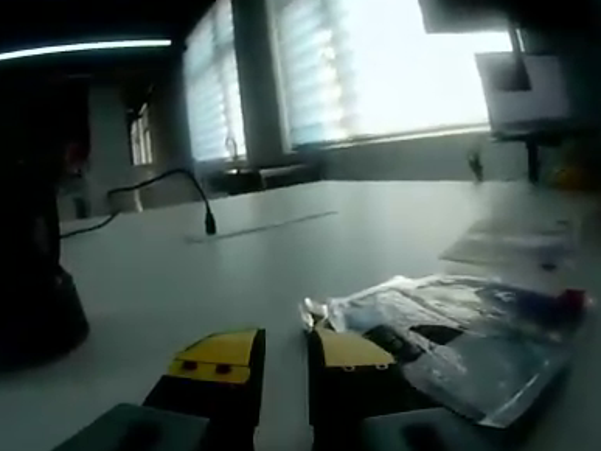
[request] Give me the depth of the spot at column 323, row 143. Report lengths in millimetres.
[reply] It's about 2196 mm away.
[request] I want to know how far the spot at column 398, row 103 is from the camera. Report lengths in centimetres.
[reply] Close to 165.7 cm.
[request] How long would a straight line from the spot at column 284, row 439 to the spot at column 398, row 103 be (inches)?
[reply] I get 70.5 in.
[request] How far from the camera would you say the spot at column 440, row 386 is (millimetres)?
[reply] That's 127 mm.
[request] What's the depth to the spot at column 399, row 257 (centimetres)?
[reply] Depth: 36.1 cm.
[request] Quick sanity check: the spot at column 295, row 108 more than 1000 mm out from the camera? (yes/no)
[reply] Yes.
